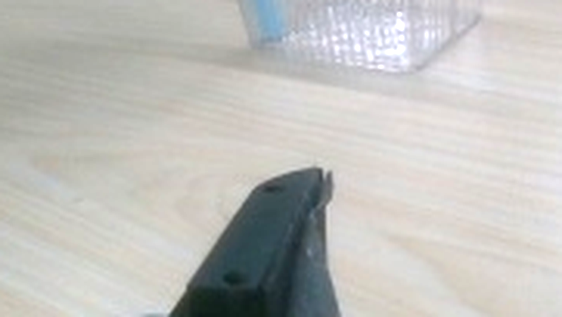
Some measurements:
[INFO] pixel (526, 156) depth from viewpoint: 23 centimeters
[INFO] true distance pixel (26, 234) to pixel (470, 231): 15 centimeters
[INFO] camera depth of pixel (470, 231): 20 centimeters
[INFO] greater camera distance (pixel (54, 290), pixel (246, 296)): Pixel (54, 290)
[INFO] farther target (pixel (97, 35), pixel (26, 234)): Pixel (97, 35)
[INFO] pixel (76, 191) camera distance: 27 centimeters
